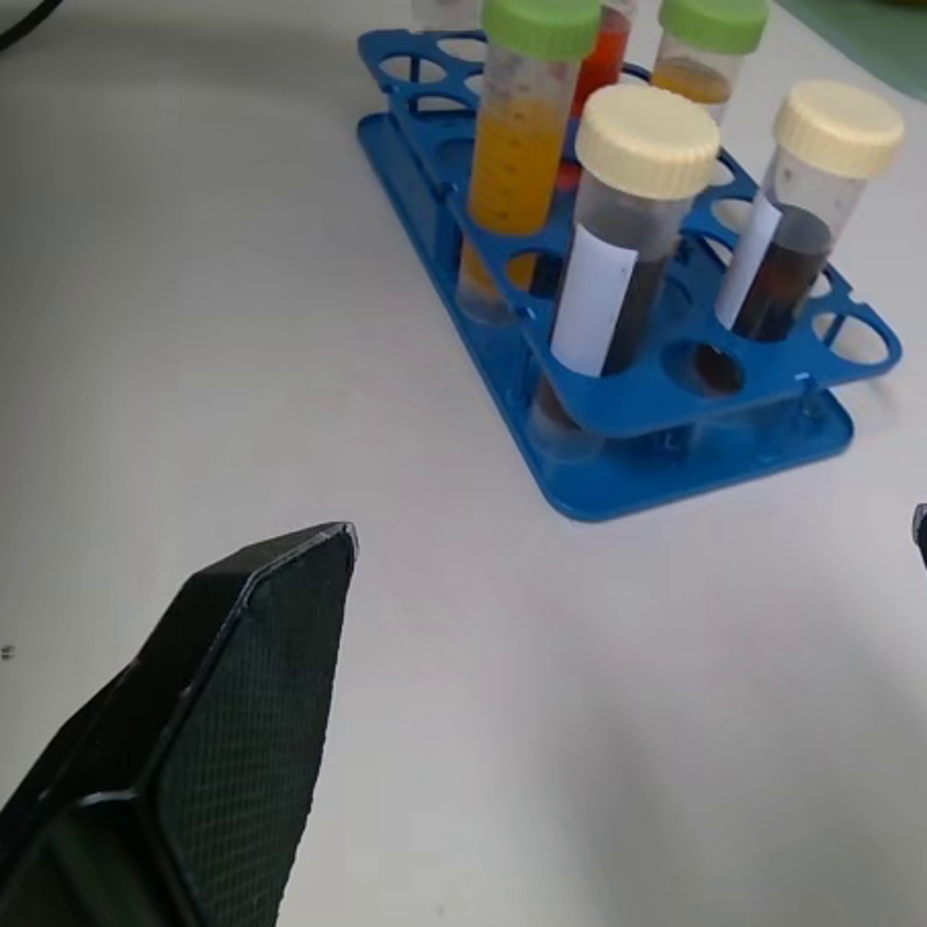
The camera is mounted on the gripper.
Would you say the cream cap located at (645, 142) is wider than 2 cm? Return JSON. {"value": true}
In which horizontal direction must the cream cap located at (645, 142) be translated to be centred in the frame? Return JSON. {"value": "left"}
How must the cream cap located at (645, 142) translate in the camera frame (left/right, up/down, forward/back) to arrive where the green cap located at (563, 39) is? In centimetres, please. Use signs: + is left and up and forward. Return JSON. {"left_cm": 2, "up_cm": 5, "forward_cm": 4}
